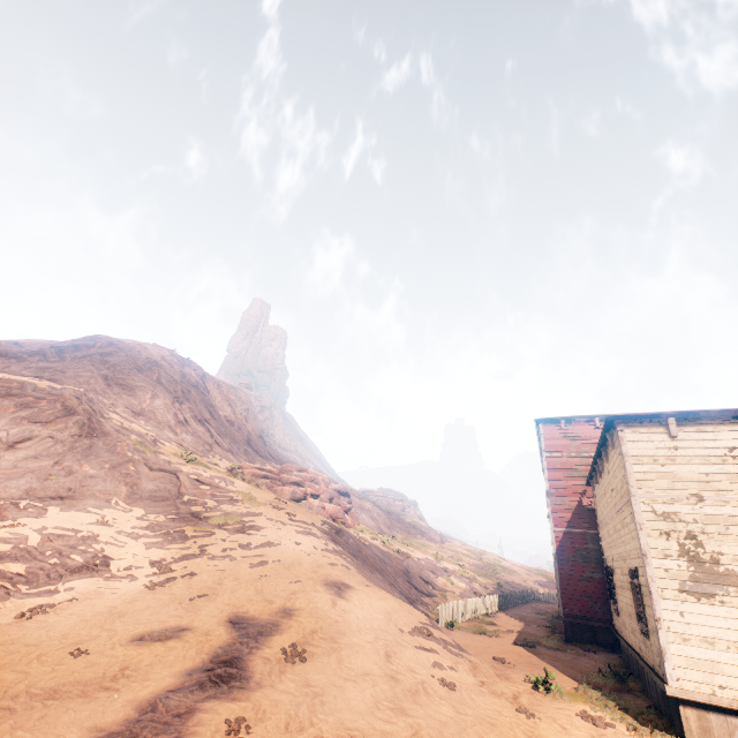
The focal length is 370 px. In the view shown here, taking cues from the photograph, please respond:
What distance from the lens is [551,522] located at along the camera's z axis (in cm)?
1992

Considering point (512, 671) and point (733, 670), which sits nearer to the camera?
point (733, 670)

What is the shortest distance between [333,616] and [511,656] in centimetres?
785

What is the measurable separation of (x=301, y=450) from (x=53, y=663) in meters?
69.9

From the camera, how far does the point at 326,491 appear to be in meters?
33.5

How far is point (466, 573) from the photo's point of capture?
123 ft

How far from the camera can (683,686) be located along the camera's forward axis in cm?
797

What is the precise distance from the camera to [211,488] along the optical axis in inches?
802

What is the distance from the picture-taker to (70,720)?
5.74 metres

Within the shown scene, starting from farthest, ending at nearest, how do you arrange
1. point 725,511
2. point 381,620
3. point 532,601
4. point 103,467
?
point 532,601, point 103,467, point 381,620, point 725,511

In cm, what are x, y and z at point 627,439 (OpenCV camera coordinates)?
(727, 199, 1037)

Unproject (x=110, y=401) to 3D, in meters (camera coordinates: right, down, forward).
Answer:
(-21.29, 2.70, 30.34)

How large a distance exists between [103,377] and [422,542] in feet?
147

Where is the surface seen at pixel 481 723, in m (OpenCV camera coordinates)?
(2.24, 7.08, 7.36)

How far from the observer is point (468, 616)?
837 inches

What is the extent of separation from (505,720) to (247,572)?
8.59 metres

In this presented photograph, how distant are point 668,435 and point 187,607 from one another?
14.0 m

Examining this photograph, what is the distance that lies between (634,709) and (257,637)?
9.69 metres

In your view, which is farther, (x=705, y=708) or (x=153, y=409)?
(x=153, y=409)

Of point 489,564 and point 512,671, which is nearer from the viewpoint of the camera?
point 512,671

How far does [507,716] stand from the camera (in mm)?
8180

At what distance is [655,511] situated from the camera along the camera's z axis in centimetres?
944

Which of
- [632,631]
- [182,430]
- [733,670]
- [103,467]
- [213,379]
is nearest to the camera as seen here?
[733,670]
